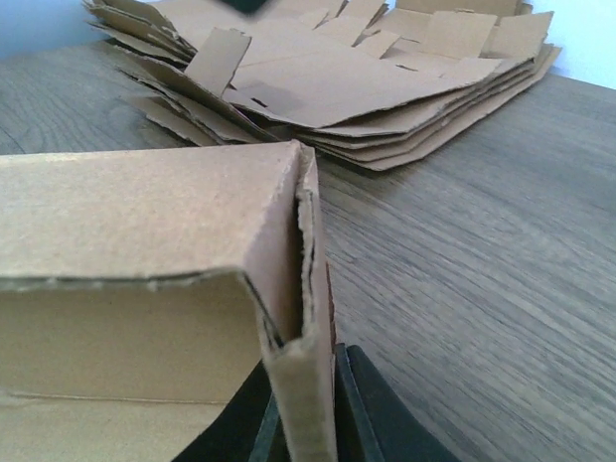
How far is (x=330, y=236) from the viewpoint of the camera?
0.233 m

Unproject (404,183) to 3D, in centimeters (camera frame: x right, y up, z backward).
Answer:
(7.0, 3.4, -27.9)

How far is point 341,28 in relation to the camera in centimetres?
50.6

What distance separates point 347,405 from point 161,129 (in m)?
0.320

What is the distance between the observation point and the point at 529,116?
369 mm

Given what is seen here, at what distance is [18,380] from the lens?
145mm

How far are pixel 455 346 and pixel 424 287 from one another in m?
0.036

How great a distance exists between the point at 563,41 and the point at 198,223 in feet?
1.838

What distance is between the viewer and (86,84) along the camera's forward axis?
1.328 ft

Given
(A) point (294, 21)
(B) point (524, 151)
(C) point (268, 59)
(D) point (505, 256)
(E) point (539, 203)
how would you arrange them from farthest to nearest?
(A) point (294, 21), (C) point (268, 59), (B) point (524, 151), (E) point (539, 203), (D) point (505, 256)

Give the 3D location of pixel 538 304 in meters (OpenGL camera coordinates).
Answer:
(0.118, -0.038, -0.198)

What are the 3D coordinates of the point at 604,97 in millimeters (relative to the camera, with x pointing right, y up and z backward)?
(317, 142, -410)

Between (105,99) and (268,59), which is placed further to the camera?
(268,59)

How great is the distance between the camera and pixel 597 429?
0.152 metres

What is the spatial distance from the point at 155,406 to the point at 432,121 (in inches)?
10.84

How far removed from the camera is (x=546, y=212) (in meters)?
0.257

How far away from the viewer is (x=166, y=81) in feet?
0.929

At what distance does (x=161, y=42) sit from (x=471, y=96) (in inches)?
12.36

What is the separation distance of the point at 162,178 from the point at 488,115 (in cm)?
36.5

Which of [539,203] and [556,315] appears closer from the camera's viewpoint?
[556,315]

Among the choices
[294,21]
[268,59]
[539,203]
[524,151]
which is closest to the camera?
[539,203]

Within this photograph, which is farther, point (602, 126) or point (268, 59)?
point (268, 59)

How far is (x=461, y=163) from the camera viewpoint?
30.1 centimetres
